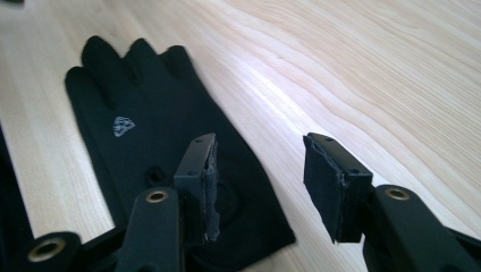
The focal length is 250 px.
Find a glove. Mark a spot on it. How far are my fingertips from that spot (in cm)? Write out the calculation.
Where the fingertips would meet: at (259, 150), depth ~ 11.2 cm
Glove: at (144, 105), depth ~ 18.7 cm
Forward = object depth - fingertip depth = 18.7 - 11.2 = 7.5 cm
Right of the fingertips ~ -8.1 cm
Down from the fingertips ~ -2.9 cm
Total distance = sqrt(forward**2 + right**2 + down**2) = sqrt(7.5**2 + (-8.1)**2 + (-2.9)**2) = 11.4 cm
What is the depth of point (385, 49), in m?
0.220
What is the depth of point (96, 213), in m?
0.172
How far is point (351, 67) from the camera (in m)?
0.214
